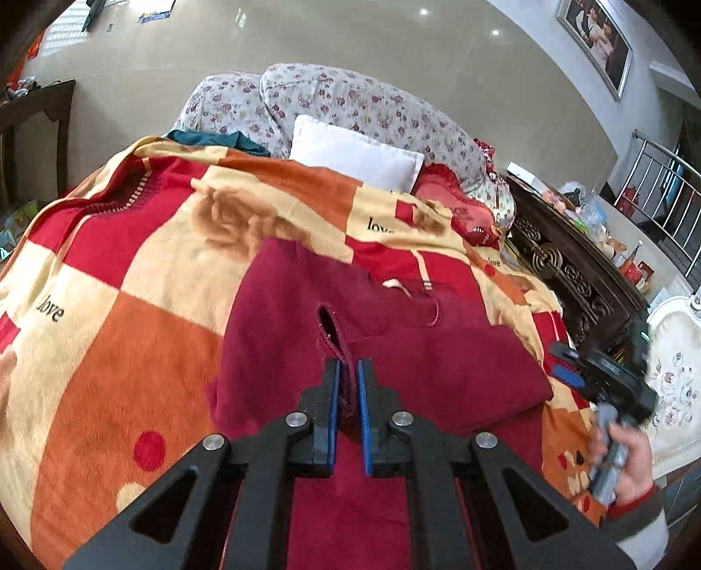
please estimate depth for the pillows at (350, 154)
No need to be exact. 0.69 m
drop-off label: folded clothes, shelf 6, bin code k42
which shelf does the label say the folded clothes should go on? the label says they go on shelf 6.
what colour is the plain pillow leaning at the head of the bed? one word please white
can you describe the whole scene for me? it's a bedroom seen from a gripper camera, with a maroon garment lying on a bed covered by a patchwork-style blanket with "love" printed on it. the gripper's dark jaws are at the garment, and a hand on the right is holding another gripper-like tool. behind the bed there's a floral headboard, with a cluttered dark carved cabinet beside it and a framed picture on the wall.
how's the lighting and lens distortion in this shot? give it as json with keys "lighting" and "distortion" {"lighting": "bright", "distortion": "strong wide-angle curve"}
